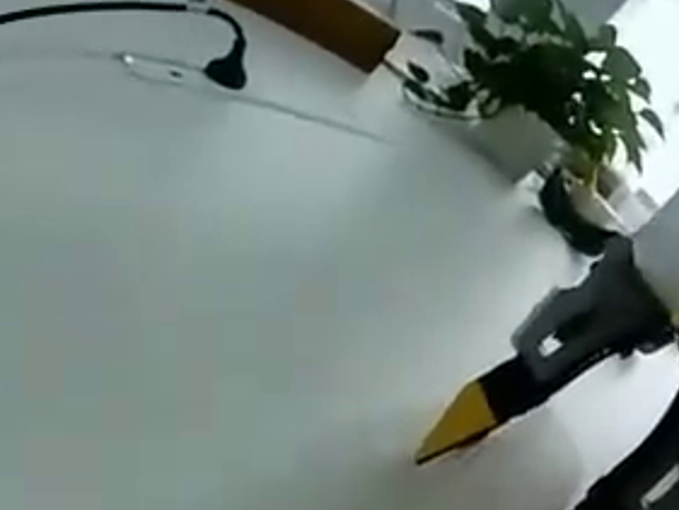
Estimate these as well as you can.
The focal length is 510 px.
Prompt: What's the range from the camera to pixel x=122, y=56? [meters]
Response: About 0.359 m.

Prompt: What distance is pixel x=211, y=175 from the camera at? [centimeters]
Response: The camera is 29.5 cm from pixel x=211, y=175.

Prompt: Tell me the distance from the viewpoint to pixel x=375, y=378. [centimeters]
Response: Estimated at 24.4 cm.

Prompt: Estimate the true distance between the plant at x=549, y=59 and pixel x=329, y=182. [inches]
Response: Estimated: 25.1 in.

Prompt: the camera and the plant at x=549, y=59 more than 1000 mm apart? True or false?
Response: False.

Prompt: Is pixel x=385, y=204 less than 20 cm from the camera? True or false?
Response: False.

